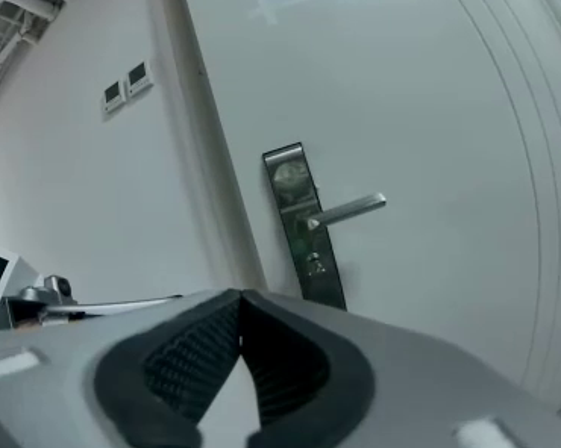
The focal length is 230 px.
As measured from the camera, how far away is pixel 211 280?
1.528 ft

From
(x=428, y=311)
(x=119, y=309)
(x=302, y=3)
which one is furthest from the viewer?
(x=428, y=311)

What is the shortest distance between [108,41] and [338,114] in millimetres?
641

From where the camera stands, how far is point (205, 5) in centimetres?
27.3

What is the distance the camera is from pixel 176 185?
1.413 ft

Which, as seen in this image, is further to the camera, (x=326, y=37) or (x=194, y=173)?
(x=194, y=173)

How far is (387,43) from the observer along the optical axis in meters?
0.266

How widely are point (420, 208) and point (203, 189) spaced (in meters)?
0.369

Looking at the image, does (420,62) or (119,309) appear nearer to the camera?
(119,309)

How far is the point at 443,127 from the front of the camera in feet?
0.944

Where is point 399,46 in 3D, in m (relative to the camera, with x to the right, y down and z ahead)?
(0.192, -0.253, 0.265)

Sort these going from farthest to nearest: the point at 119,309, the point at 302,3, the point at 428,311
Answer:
the point at 428,311, the point at 302,3, the point at 119,309

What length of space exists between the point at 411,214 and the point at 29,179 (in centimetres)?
119.0

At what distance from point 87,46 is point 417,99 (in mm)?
852

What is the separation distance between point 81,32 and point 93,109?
12.41 inches

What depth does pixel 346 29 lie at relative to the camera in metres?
0.267

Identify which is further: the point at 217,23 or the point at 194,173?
the point at 194,173

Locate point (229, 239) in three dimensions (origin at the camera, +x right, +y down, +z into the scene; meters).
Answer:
(-0.095, 0.032, 0.428)

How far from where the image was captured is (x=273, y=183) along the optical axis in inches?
12.98

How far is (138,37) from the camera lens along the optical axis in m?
0.359

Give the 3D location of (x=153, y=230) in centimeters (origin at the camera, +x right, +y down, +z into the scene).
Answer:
(-28.7, 2.4, 47.5)

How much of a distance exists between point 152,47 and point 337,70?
0.418 m

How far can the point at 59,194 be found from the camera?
529 millimetres
